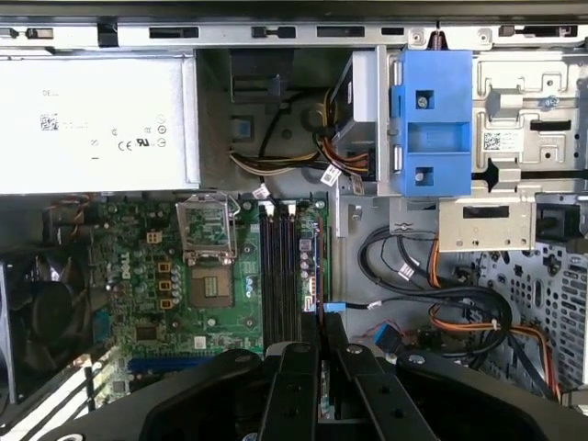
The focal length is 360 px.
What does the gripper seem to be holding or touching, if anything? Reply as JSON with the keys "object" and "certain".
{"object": "what looks like a thin upright strip at the fingertips", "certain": false}

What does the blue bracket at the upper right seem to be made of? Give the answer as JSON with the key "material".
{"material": "plastic"}

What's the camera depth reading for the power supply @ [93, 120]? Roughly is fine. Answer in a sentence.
Its depth is about 21cm.

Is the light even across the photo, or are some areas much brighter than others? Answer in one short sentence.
The light is uneven, with a washed-out bright area at the upper left and darker areas elsewhere.

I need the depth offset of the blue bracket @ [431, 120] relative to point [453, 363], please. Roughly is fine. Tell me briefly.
10cm.

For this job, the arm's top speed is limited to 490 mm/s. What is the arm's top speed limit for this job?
490 mm/s

